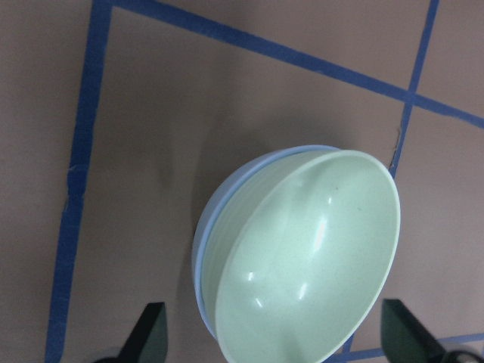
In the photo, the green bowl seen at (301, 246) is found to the right of the gripper.
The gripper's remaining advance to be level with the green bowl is 10.1 cm.
